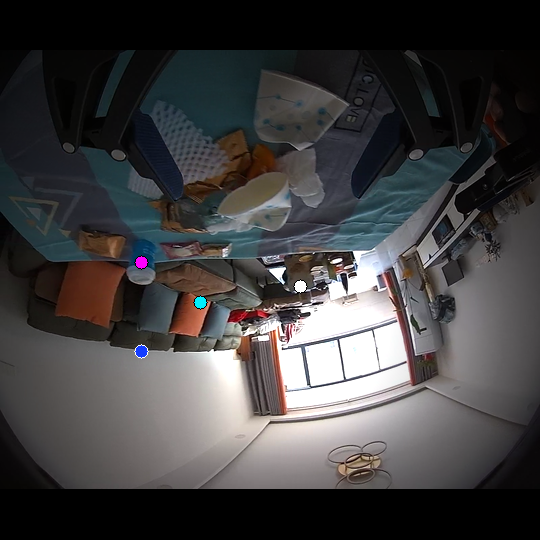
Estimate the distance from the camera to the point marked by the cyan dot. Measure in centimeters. Close to 195 centimeters.
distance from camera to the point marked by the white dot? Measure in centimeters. I'd estimate 127 centimeters.
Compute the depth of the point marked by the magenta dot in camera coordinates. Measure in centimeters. Close to 35 centimeters.
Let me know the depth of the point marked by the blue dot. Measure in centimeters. The camera is 155 centimeters from the point marked by the blue dot.
